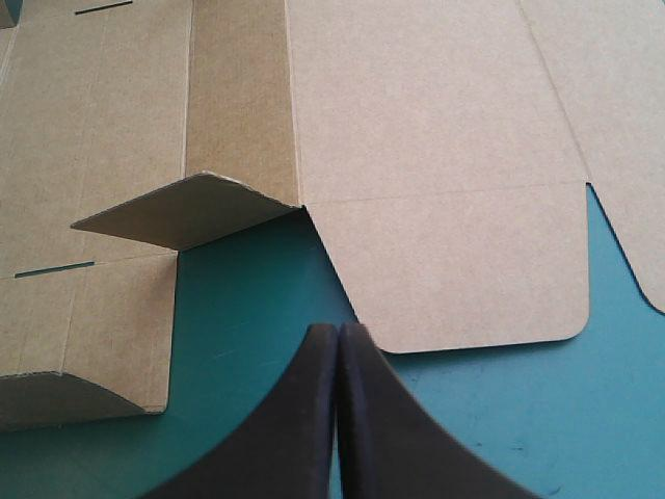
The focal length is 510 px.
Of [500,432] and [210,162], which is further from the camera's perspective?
[210,162]

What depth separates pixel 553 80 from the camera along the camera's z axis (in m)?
0.370

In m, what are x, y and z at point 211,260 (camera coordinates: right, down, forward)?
(-0.081, 0.024, 0.347)

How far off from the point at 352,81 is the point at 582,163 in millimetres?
175

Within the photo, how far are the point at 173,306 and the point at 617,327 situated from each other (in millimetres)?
265

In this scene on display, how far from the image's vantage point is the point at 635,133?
1.117 feet

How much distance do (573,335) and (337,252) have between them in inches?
5.52

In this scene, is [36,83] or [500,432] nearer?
[500,432]

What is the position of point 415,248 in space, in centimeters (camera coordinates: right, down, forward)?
(5.2, 1.5, 32.0)

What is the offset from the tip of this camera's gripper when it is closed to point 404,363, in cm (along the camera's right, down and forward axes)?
(4.1, 4.7, 17.2)

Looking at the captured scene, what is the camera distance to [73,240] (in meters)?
0.373

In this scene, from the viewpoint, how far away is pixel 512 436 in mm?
269

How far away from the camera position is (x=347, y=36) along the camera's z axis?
0.424 metres

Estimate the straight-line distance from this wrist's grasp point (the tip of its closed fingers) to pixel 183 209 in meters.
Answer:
0.185

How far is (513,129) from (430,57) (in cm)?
9.1

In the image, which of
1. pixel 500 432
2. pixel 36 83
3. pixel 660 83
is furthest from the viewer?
pixel 36 83

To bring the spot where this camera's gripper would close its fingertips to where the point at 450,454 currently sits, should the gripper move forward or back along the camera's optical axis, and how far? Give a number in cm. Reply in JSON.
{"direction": "back", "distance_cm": 5.2}

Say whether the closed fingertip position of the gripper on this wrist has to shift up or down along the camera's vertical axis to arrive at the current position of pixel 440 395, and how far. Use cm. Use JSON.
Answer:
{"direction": "down", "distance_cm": 6.1}

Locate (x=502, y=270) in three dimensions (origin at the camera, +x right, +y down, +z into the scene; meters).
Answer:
(0.102, 0.027, 0.306)

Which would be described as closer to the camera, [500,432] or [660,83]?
[500,432]

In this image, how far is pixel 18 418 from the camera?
0.284m

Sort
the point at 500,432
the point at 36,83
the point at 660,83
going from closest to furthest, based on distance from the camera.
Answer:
the point at 500,432 < the point at 660,83 < the point at 36,83

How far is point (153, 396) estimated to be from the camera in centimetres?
30.8

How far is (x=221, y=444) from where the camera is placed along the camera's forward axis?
7.2 cm

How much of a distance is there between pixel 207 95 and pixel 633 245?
1.063 ft

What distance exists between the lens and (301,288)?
32.7 cm
